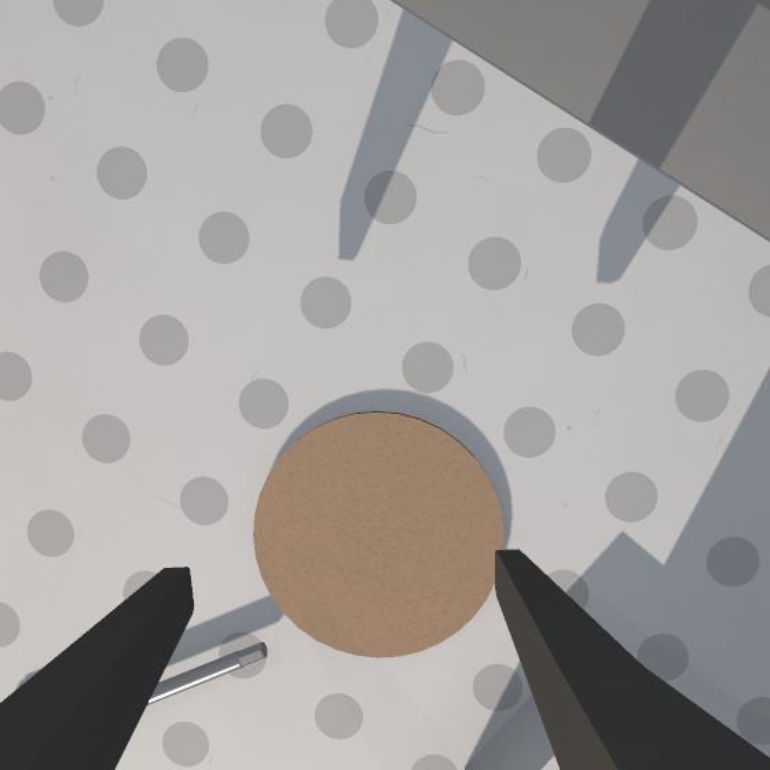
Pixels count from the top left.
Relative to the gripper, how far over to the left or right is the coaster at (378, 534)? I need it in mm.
Right: 11 millimetres.
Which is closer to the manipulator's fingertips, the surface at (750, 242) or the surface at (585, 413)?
The surface at (585, 413).
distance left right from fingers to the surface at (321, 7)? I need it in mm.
Left: 9 millimetres.
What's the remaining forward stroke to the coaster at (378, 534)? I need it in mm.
About 43 millimetres.
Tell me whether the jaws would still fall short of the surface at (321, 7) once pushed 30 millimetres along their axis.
Yep.
